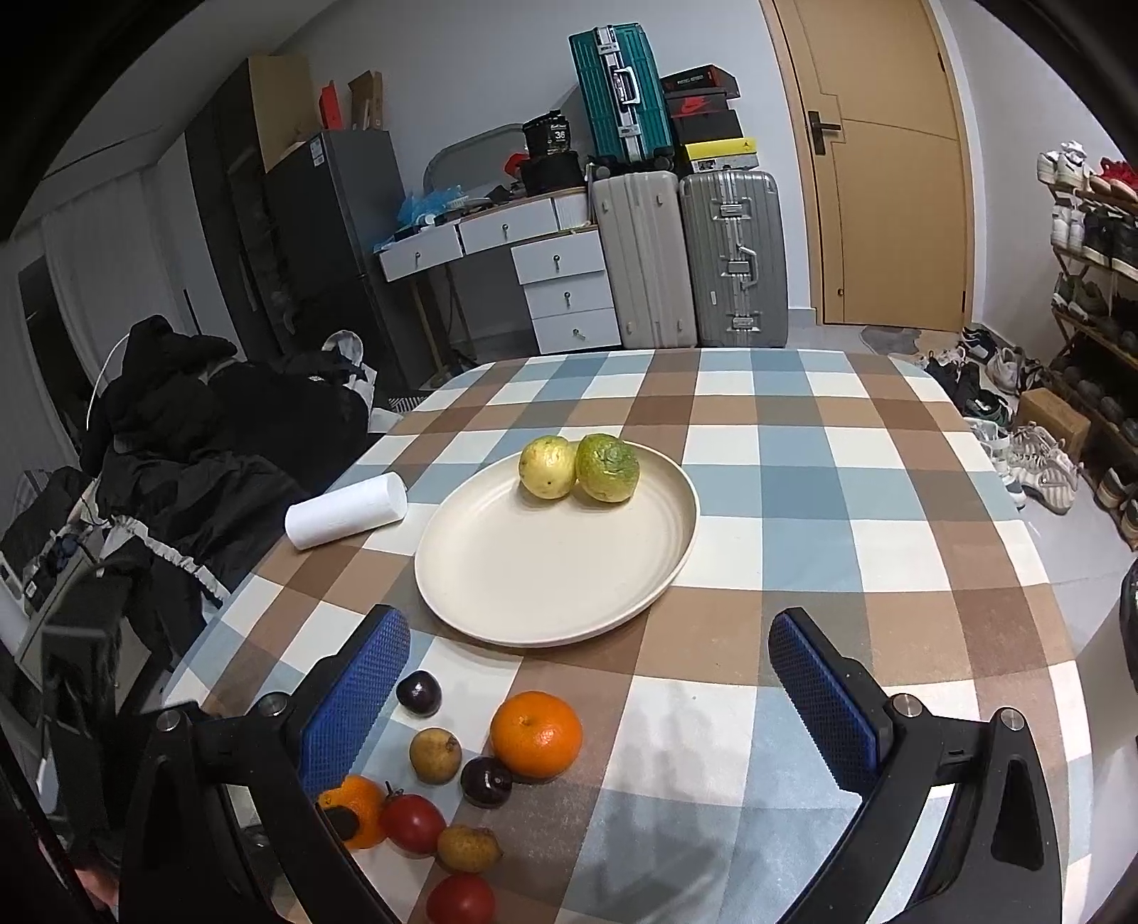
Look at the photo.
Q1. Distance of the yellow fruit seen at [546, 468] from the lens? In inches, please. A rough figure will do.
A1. Around 12 inches

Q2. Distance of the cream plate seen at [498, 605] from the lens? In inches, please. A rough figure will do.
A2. Around 10 inches

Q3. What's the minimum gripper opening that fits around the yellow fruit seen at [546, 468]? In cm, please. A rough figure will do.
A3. Around 4 centimeters

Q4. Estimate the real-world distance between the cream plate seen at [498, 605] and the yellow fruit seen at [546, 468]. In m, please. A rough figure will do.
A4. Around 0.11 meters

